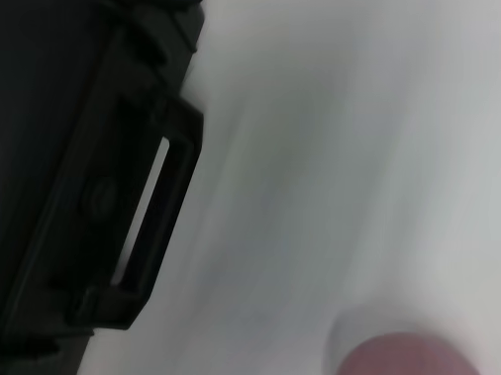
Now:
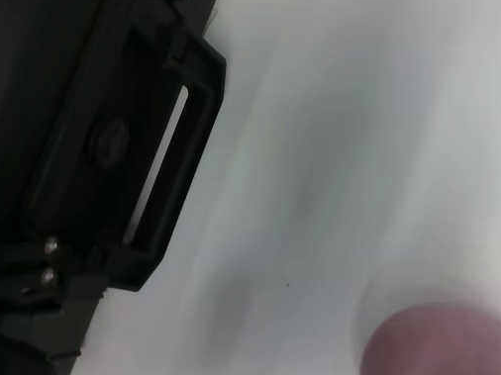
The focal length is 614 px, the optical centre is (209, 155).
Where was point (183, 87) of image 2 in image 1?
[164, 138]
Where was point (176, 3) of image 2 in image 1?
[159, 68]
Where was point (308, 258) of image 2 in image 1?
[282, 293]
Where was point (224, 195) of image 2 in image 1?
[204, 236]
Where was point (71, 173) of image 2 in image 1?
[66, 228]
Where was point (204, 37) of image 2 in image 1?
[182, 93]
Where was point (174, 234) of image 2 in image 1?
[159, 273]
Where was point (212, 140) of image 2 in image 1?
[192, 185]
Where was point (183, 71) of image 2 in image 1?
[164, 128]
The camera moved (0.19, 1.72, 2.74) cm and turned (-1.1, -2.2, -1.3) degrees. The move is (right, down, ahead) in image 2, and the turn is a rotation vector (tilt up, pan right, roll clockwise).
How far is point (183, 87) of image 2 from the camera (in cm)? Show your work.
Same point in image 1: (164, 138)
Lens distortion: small
With the camera's turn undone = (164, 138) rotated by (1.1, 2.2, 1.3) degrees = (188, 125)
Parallax in y = 125 - 87 = 38 px
Pixels from centre = 125 - 155 = -30 px
Depth = (focal length × move down - pixels from centre × move ahead) / parallax = (614 × 1.72 - (-30) × 2.74) / 38 = (1056.08 - (-82.2)) / 38 = 1138.28 / 38 = 30.0 cm
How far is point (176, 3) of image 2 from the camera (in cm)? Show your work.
Same point in image 1: (159, 68)
Lens distortion: small
With the camera's turn undone = (159, 68) rotated by (1.1, 2.2, 1.3) degrees = (185, 55)
Parallax in y = 55 - 3 = 52 px
Pixels from centre = 55 - 155 = -100 px
Depth = (focal length × move down - pixels from centre × move ahead) / parallax = (614 × 1.72 - (-100) × 2.74) / 52 = (1056.08 - (-274)) / 52 = 1330.08 / 52 = 25.6 cm
